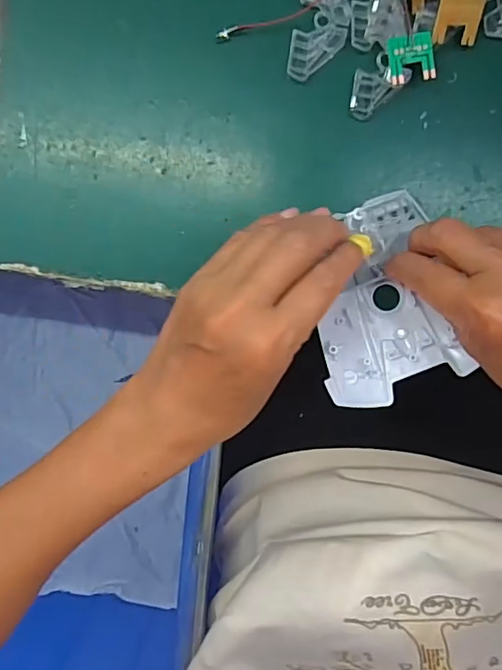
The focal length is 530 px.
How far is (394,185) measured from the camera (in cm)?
31.4

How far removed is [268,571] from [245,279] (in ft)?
0.766

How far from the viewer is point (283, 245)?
0.238 meters

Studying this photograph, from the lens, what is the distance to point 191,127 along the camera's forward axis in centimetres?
31.5

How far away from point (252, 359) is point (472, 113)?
0.668 ft

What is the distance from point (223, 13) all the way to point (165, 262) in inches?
5.96

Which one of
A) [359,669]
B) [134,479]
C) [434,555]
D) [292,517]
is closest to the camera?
[134,479]

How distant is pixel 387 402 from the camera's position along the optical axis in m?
0.311

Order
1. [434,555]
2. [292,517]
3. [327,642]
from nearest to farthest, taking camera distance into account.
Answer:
1. [327,642]
2. [434,555]
3. [292,517]

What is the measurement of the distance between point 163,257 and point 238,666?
23.5 centimetres

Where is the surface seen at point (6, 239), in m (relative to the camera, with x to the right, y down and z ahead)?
(-0.151, -0.059, 0.330)

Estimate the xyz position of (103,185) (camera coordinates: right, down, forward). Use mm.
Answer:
(-90, -91, 322)

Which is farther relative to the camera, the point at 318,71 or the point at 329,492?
the point at 329,492

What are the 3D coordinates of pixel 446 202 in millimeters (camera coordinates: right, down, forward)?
(116, -79, 308)

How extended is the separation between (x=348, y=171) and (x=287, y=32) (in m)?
0.087

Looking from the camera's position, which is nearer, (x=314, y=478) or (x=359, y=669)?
(x=359, y=669)

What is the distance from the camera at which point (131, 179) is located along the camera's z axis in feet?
1.052

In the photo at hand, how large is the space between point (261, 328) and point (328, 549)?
21.9 cm

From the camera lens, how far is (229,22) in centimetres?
30.3

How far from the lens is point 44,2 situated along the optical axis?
30.9cm

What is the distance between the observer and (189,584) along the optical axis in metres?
0.414

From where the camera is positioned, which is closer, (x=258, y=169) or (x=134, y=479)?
(x=134, y=479)

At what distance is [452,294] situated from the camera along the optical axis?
0.242m
